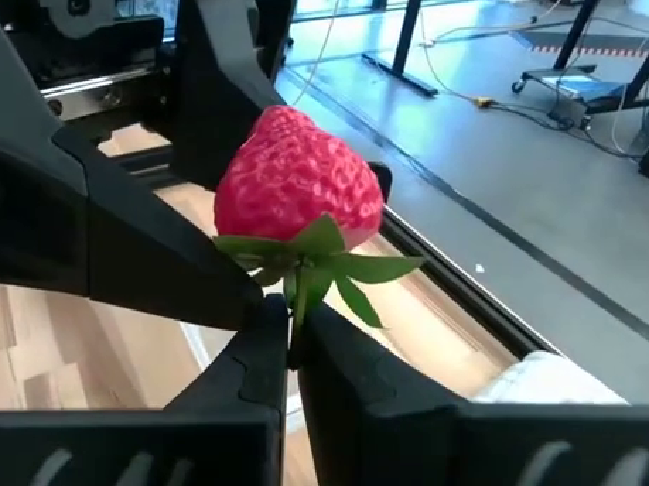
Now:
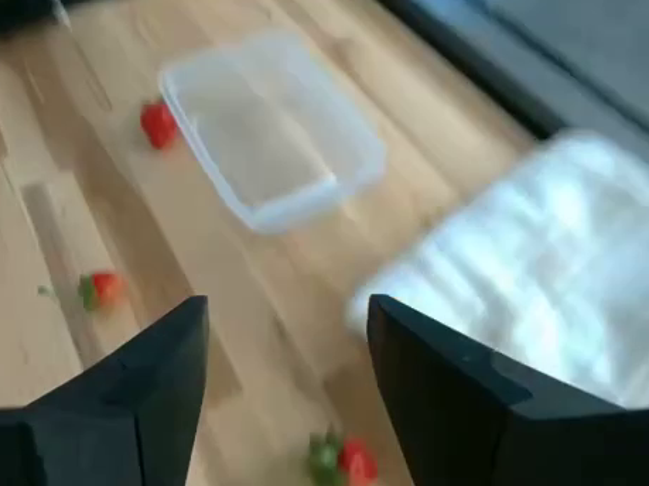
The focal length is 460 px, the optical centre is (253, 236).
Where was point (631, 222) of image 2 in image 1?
hidden
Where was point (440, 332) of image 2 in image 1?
on the gripper
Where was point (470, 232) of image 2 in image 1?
hidden
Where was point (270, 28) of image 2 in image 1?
hidden
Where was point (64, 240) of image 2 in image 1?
hidden
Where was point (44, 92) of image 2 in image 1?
hidden
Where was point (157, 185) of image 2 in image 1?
[156, 382]
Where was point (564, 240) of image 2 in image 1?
hidden
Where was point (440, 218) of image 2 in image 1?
hidden
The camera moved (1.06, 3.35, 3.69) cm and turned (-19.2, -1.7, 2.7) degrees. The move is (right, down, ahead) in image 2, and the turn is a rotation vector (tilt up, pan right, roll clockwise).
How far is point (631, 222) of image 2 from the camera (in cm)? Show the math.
In image 1: hidden, so can't triangulate
Depth by eye ≈ 31.1 cm
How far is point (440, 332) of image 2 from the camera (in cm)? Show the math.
In image 1: it moves with the camera, so can't triangulate
Depth by eye ≈ 8.3 cm
